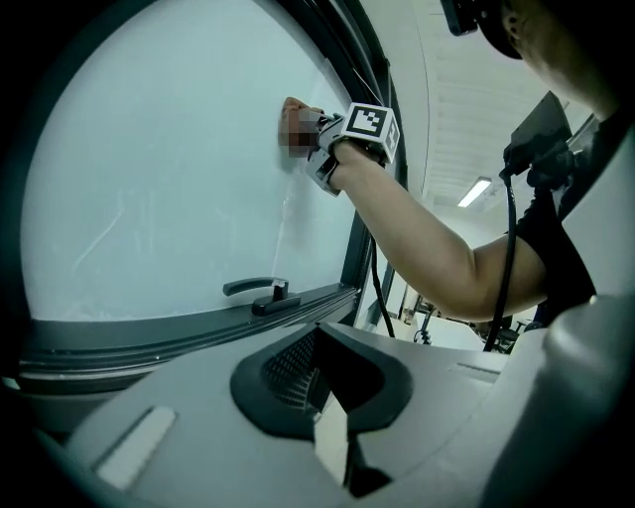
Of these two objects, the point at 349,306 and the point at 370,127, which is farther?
the point at 349,306

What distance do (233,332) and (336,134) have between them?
33.0 centimetres

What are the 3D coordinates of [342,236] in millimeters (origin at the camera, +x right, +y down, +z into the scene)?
(97, -59, 578)

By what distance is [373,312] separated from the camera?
2.363 meters

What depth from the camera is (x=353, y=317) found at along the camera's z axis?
65.2 centimetres

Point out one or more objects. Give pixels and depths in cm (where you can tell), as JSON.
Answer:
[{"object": "glass", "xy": [150, 199]}, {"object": "dark window handle", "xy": [245, 284]}, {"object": "black cable", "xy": [510, 247]}, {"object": "ceiling light", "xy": [476, 190]}, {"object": "cloth", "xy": [295, 126], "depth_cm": 23.6}]

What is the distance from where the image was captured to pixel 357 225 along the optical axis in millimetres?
630

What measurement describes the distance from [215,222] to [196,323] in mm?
150

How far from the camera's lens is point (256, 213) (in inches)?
9.93

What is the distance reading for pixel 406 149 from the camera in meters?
1.721

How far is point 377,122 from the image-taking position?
168mm

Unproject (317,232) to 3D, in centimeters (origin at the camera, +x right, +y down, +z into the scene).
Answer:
(0.0, -5.5, 42.9)

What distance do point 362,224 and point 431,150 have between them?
7.062ft

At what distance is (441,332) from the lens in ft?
3.825

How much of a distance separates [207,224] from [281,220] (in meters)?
0.146

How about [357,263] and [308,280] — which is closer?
[308,280]

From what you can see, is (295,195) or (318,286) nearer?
(295,195)

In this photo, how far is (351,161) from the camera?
0.205 metres
